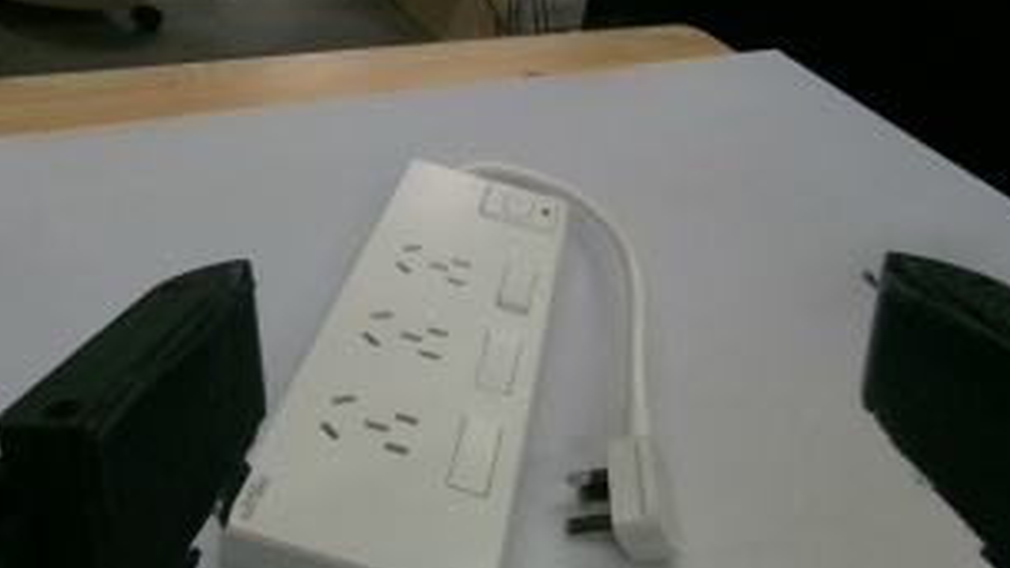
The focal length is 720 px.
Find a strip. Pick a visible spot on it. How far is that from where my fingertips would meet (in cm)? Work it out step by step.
Where the fingertips would meet: at (550, 297), depth: about 11.4 cm
Strip: at (423, 383), depth: about 26.7 cm
Ahead = object depth - fingertip depth = 26.7 - 11.4 = 15.3 cm
Right of the fingertips: about -3.4 cm
Down from the fingertips: about 4.2 cm
Total distance = sqrt(ahead^2 + right^2 + down^2) = sqrt(15.3^2 + (-3.4)^2 + 4.2^2) = 16.2 cm
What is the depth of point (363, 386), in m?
0.260
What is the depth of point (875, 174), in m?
0.520
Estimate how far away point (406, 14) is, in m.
2.006
